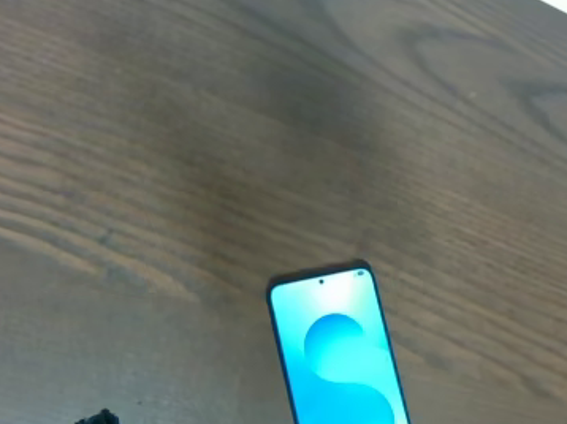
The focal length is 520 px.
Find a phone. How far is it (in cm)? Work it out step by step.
Pixel: (344, 391)
Edge pixels: (291, 404), (398, 378)
Size in the image = sqrt((398 - 291)**2 + (404 - 378)**2) = 110 px
Physical size ~ 7.3 cm
Distance from the camera = focal length * physical size / size in the image = 520 * 7.3 / 110 = 34.5 cm
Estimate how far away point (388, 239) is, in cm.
37.5
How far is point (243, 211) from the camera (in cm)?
34.7
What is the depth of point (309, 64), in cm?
38.3
